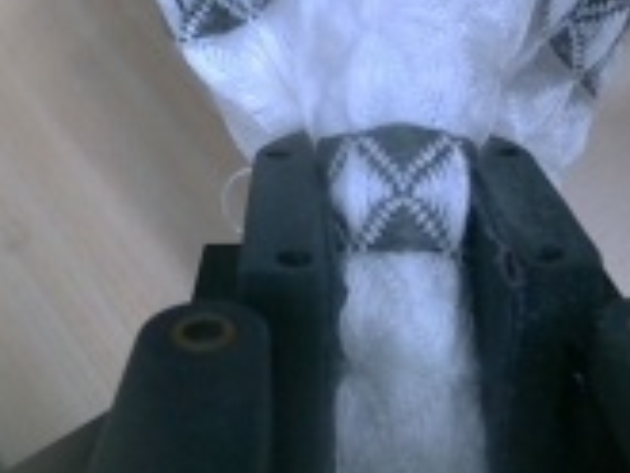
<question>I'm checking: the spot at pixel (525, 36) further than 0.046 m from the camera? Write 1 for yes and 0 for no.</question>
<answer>1</answer>
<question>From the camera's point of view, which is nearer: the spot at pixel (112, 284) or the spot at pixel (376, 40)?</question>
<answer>spot at pixel (376, 40)</answer>
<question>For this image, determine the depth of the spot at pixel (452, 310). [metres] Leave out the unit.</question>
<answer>0.086</answer>
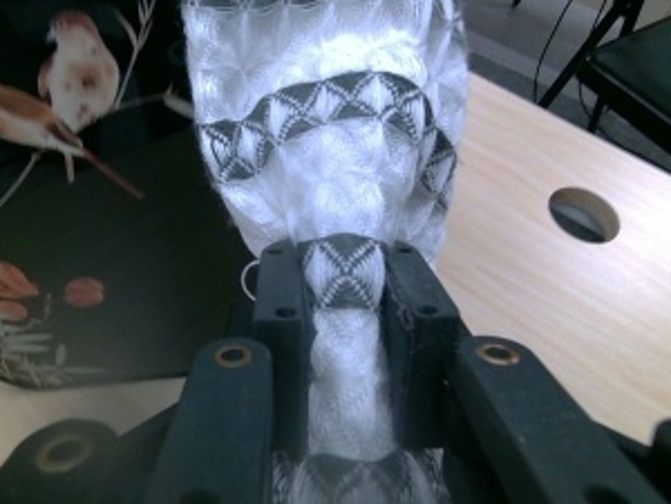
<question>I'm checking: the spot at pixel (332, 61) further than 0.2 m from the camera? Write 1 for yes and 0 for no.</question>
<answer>0</answer>
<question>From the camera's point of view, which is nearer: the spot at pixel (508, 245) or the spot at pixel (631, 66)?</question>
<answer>spot at pixel (508, 245)</answer>
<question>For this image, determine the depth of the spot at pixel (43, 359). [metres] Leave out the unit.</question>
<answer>0.215</answer>
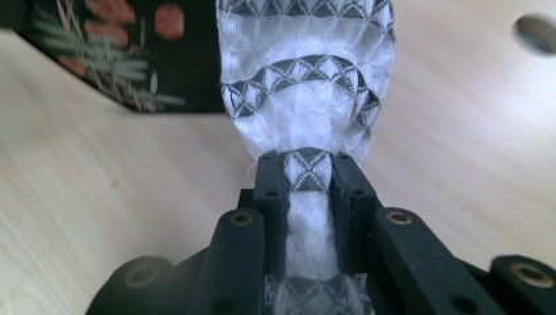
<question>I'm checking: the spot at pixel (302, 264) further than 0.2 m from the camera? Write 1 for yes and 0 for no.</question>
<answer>0</answer>
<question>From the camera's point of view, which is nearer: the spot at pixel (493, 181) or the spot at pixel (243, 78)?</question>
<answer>spot at pixel (243, 78)</answer>
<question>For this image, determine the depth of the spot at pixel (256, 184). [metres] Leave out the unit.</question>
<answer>0.081</answer>
